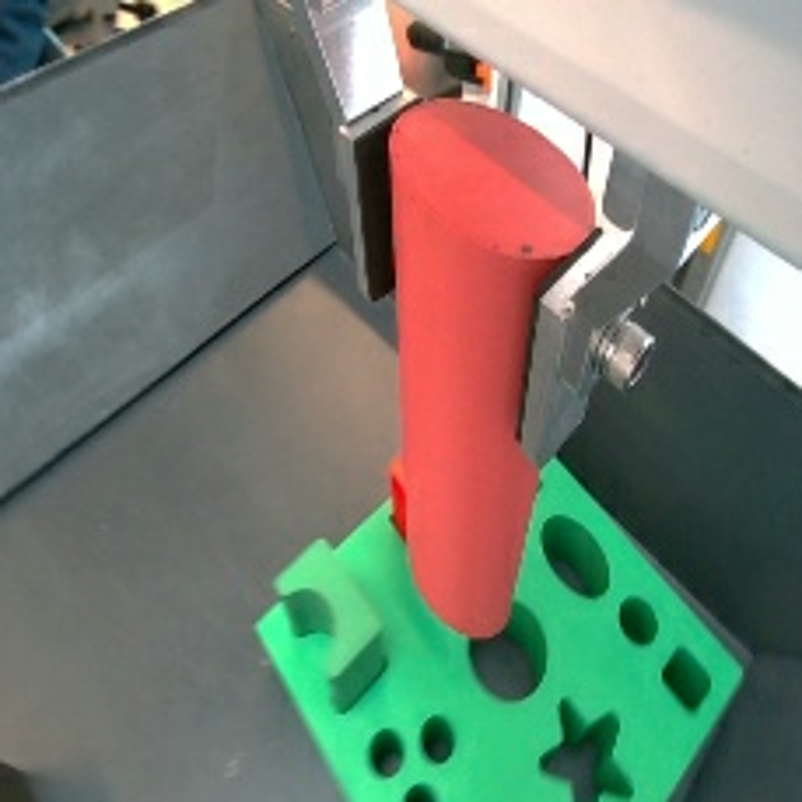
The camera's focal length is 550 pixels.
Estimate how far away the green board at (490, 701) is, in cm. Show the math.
Real size ≈ 24.1 cm
Edges: (342, 784), (679, 597)
Size in the image = √((679 - 342)² + (784 - 597)²) = 385 px
Depth = focal length × real size / size in the image = 550 × 24.1 / 385 = 34.4 cm
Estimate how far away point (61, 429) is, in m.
0.47
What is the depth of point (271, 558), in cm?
43.5
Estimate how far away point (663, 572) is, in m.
0.44
